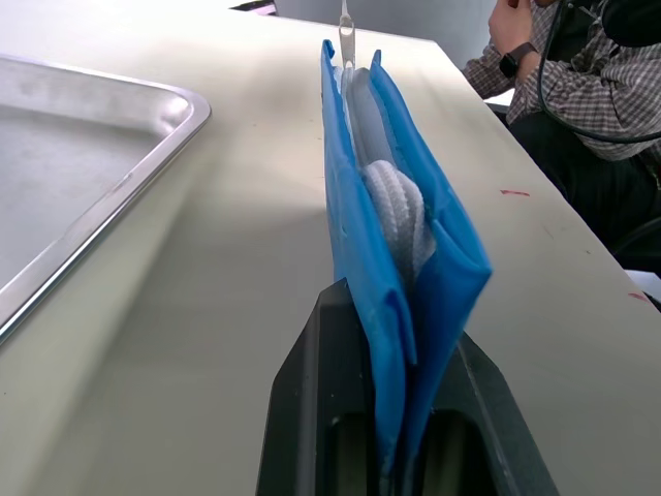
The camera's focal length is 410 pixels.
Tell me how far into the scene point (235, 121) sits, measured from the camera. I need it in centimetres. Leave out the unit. 30.0
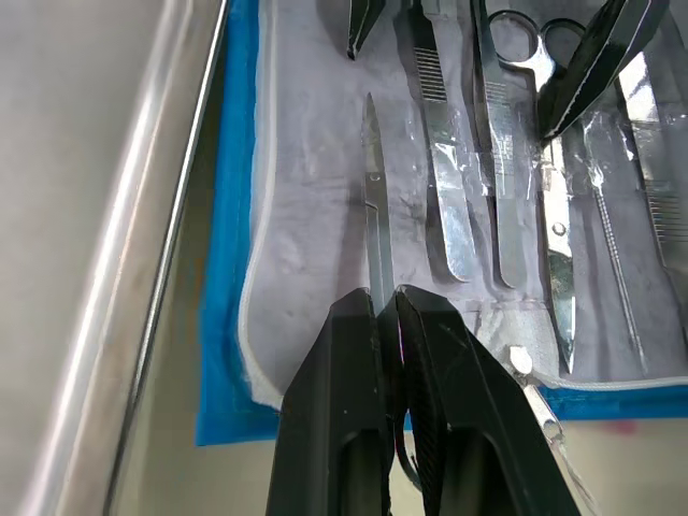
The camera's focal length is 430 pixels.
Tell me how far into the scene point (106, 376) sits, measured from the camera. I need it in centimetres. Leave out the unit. 12.2
